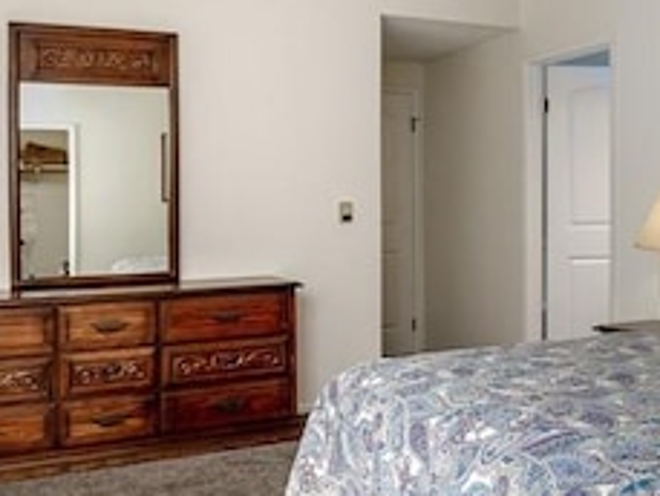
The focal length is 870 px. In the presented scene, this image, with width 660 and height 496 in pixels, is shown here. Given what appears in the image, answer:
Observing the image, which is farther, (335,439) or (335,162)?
(335,162)

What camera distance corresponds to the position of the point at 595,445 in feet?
5.32

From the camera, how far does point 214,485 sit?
364 centimetres

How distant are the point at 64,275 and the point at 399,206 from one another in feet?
8.98

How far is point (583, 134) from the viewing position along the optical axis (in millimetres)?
5212

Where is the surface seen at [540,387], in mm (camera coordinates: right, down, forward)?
(514, 337, 2082)

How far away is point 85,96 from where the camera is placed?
4285mm

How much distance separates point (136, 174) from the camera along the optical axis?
4356 mm

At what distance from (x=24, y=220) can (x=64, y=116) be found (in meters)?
0.53

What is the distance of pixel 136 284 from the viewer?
436 cm

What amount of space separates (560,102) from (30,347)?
327 cm

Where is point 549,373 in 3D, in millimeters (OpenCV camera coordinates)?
(576, 325, 2240)

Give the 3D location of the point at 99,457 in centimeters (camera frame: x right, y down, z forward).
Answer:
(-100, 91, 393)

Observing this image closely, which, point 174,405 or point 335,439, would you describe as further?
point 174,405

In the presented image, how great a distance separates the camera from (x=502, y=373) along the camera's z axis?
2258 millimetres

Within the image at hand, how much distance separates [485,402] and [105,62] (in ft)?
9.91

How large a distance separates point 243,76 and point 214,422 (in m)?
1.78

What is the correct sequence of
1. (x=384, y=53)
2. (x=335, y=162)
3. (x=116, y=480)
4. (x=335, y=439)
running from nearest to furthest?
(x=335, y=439), (x=116, y=480), (x=335, y=162), (x=384, y=53)

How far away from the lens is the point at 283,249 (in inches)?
187

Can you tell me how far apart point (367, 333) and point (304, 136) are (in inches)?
46.2

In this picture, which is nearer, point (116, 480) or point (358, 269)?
point (116, 480)

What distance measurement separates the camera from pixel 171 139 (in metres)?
4.41

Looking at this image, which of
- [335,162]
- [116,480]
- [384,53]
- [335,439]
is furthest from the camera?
[384,53]
